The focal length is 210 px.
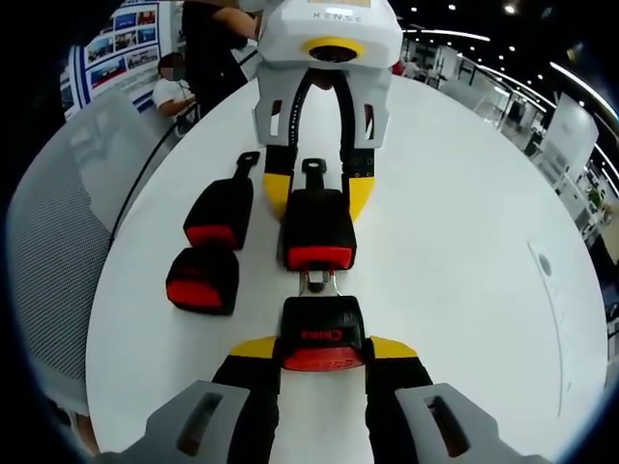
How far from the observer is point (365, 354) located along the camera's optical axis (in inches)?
3.89

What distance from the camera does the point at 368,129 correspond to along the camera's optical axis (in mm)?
145

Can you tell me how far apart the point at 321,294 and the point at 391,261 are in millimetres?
67

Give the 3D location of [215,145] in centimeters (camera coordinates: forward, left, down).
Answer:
(27.9, 16.7, -15.4)

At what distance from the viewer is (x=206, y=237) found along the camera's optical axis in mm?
147

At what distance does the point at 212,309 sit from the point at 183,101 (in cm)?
163.4

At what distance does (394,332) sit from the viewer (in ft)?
0.436

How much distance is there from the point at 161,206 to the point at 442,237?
0.327 m

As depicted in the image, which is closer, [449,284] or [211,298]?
[211,298]

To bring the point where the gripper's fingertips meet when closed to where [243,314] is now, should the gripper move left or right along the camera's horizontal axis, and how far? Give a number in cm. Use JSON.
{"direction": "left", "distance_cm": 5.8}

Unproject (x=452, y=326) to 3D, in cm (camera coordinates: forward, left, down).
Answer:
(13.3, -11.2, 7.2)

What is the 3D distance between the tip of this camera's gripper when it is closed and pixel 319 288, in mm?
34

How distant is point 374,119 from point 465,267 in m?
0.164

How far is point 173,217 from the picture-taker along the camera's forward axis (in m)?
0.188

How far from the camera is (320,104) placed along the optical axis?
40.2 cm

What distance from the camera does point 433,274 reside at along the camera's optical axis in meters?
0.162

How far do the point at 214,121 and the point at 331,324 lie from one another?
45.5cm

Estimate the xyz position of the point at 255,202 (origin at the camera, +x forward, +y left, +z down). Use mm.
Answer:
(201, 63, -38)

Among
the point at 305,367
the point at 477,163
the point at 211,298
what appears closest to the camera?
the point at 305,367

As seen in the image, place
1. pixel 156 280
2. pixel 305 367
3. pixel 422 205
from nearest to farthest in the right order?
pixel 305 367
pixel 156 280
pixel 422 205

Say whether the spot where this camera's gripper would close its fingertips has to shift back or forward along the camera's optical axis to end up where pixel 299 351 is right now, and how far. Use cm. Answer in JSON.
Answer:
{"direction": "back", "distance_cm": 2.8}

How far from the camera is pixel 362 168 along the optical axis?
0.516 ft

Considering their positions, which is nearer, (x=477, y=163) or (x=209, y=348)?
(x=209, y=348)

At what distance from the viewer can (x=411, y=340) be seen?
0.421 feet

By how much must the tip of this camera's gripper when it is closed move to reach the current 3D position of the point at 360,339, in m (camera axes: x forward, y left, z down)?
(-0.022, -0.020, -0.006)

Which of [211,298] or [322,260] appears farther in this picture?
[322,260]

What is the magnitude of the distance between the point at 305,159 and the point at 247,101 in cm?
37.3
